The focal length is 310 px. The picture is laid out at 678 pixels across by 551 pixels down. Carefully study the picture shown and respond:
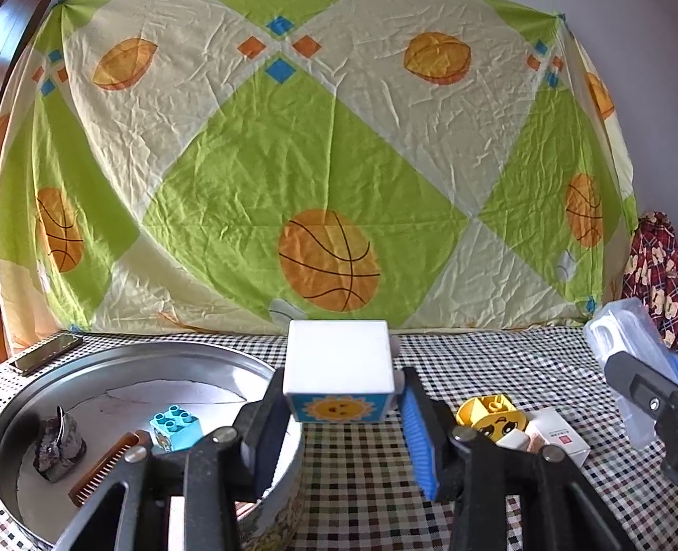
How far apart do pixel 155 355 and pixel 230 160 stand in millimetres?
289

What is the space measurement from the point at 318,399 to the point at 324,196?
379mm

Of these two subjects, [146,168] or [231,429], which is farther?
[146,168]

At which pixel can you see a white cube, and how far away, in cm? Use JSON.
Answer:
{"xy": [339, 356], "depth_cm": 10.6}

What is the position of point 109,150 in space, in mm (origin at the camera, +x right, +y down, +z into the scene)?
(-387, -220, 381)

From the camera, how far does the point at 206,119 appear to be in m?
0.40

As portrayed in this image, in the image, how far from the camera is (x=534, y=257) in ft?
1.64

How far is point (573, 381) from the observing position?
32.4 centimetres

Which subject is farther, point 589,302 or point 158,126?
point 589,302

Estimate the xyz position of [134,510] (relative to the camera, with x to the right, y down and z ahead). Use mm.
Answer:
(-46, 50, 41)

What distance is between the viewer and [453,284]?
19.53 inches

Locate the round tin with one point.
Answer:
(278, 482)

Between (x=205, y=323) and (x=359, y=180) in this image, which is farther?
(x=205, y=323)

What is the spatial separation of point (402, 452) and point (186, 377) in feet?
0.79

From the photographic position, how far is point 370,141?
1.432 feet

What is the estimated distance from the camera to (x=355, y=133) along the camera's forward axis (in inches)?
17.02

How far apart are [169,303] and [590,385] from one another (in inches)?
26.51

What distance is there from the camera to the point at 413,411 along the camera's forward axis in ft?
0.30

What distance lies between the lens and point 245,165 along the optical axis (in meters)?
0.42
